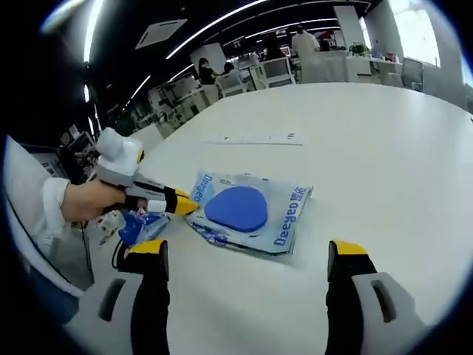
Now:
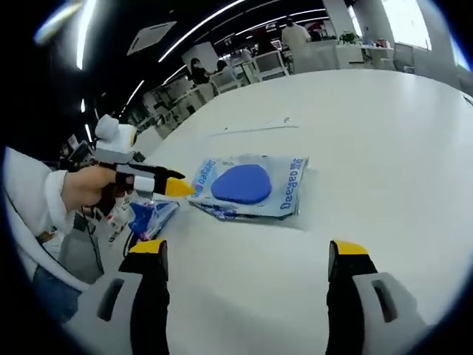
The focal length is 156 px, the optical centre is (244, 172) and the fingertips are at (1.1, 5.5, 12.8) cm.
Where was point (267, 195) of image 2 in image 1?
[262, 225]
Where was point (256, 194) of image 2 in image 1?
[250, 223]
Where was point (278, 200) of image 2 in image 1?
[273, 234]
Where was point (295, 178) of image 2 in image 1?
[294, 212]
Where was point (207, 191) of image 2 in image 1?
[200, 210]
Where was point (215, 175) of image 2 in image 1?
[211, 194]
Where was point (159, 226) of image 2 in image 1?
[149, 240]
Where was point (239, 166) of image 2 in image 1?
[236, 187]
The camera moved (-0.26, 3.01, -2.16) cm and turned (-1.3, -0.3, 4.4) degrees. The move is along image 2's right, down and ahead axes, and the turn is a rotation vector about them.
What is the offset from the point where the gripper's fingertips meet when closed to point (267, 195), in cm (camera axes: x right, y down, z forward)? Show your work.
Match in image 1: (262, 225)
Lens distortion: too large to triangulate
Depth by eye ≈ 21.9 cm
Right of the camera = (x - centre x) · depth / focal length = (267 - 244) · 21.9 / 156 = 3.2 cm
Down from the camera = (y - centre y) · depth / focal length = (195 - 172) · 21.9 / 156 = 3.2 cm
Offset = (right, down, depth) - fingertips = (3.2, 3.2, 21.9) - (1.1, 5.5, 12.8) = (2.1, -2.3, 9.1) cm
Between the fingers? no
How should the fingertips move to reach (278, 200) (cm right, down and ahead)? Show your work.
Match in image 1: (273, 234)
Lens distortion: too large to triangulate
Depth by eye ≈ 20.0 cm
Right of the camera ≈ 4.5 cm
Down from the camera ≈ 3.7 cm
Offset = (right, down, depth) - fingertips = (4.5, 3.7, 20.0) - (1.1, 5.5, 12.8) = (3.4, -1.8, 7.2) cm
Between the fingers? no
